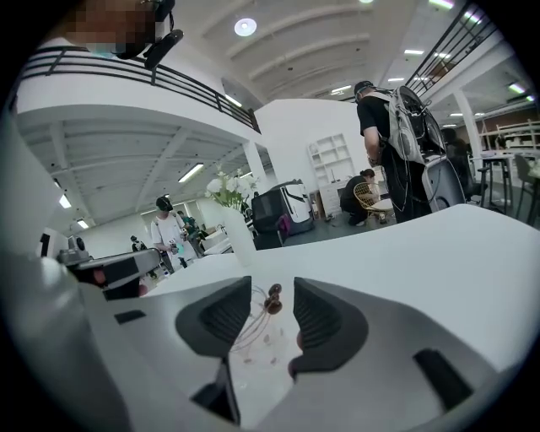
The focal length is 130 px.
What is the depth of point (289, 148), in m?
3.419
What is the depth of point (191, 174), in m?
3.243
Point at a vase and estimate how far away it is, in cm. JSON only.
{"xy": [239, 234], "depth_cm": 38.8}
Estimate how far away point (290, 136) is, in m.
3.310
